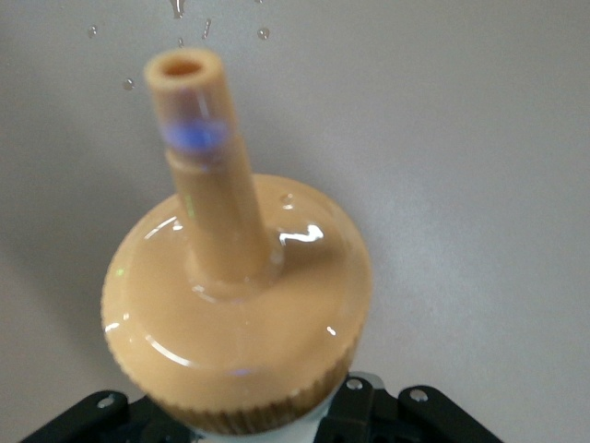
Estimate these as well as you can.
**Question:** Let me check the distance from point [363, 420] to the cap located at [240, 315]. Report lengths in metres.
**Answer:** 0.044

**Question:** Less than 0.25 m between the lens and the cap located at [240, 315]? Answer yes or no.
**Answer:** yes

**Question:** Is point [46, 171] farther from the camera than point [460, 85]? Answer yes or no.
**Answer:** yes

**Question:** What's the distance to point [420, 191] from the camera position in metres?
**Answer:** 0.290

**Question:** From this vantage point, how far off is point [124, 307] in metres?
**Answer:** 0.102

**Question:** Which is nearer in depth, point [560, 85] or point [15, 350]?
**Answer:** point [560, 85]

